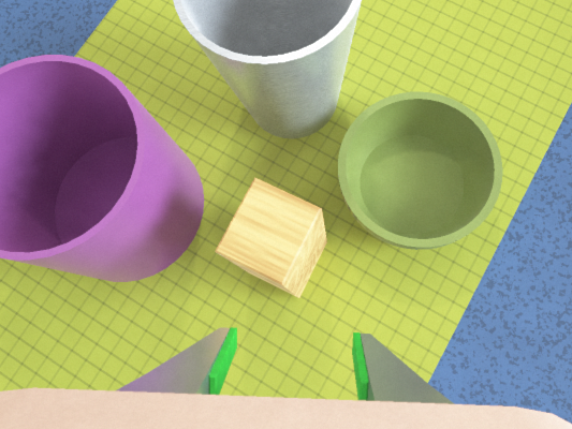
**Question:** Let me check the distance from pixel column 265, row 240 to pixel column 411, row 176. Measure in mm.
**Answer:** 114

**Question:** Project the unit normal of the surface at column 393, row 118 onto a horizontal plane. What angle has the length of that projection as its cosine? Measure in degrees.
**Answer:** 16

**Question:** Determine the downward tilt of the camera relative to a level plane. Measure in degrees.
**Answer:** 75

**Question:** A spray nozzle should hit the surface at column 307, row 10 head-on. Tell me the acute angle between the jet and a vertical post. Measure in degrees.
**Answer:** 83

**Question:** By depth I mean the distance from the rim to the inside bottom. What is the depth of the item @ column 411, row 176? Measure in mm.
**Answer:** 29

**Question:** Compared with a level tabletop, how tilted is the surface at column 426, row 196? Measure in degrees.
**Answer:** 0

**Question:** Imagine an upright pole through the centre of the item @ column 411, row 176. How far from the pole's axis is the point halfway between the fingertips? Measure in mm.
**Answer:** 101

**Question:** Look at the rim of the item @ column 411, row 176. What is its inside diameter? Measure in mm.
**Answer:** 75

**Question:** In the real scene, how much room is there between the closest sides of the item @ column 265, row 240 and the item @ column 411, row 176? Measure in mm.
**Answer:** 16

